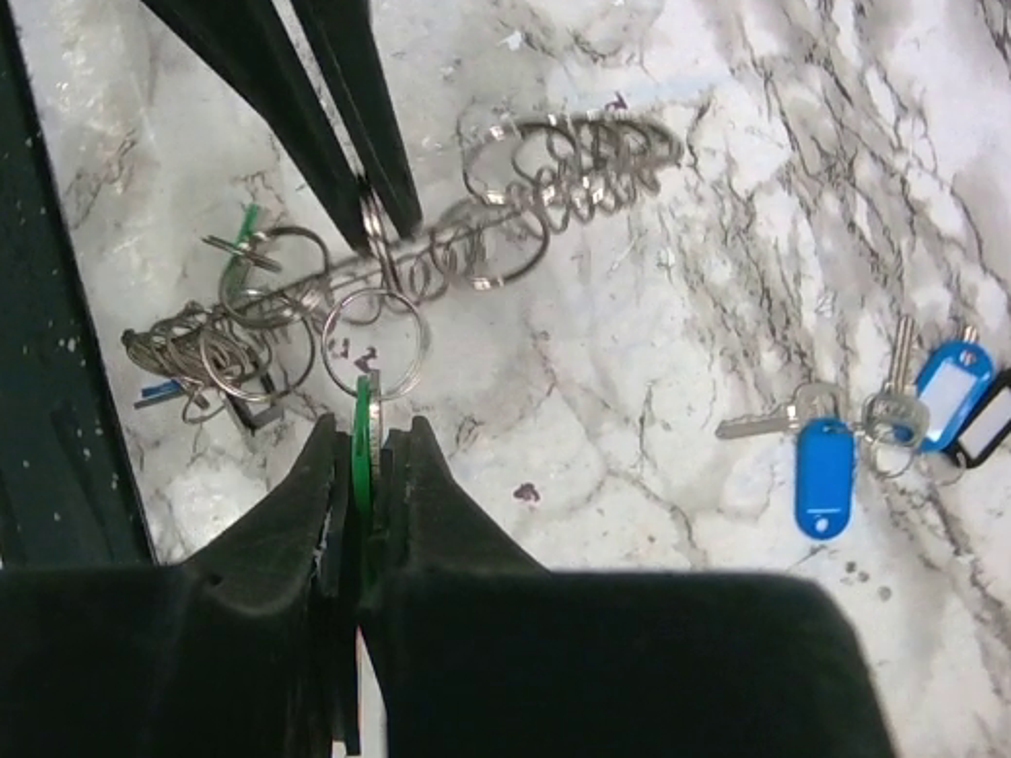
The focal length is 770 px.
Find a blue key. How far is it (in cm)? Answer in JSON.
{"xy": [825, 444], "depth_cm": 29.6}
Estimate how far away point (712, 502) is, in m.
0.30
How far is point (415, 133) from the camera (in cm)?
28.4
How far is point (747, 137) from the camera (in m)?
0.30
